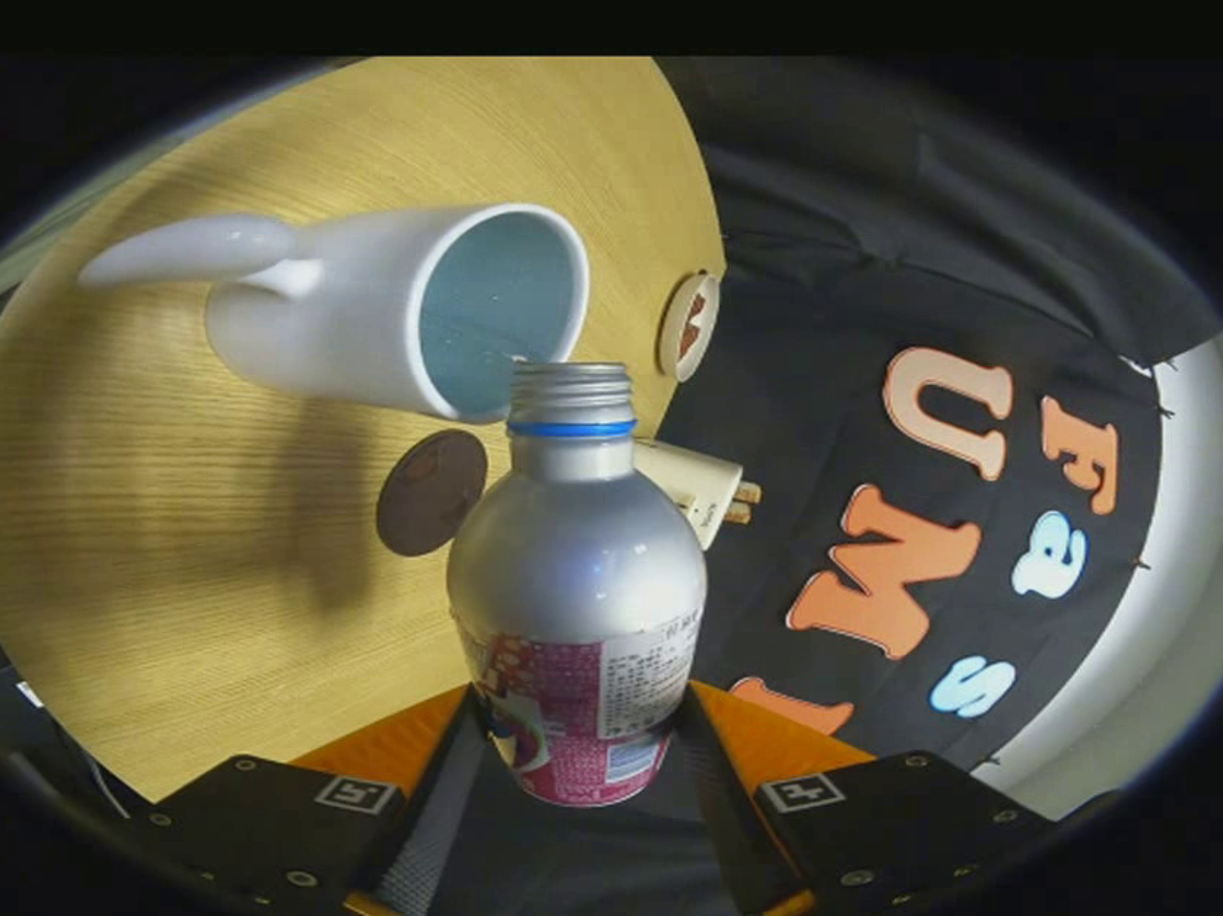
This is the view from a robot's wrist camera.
1. Could you estimate how far the white cup near (x=381, y=312) is from the camera? A rough figure will do.
The depth is 9 centimetres.
2. How wide must the gripper open to fit around the bottle near (x=577, y=591)? A rough figure will do.
6 centimetres
3. which one closer to camera, the dark round coaster near (x=429, y=492) or the wooden table near (x=177, y=562)?
The wooden table, it seems.
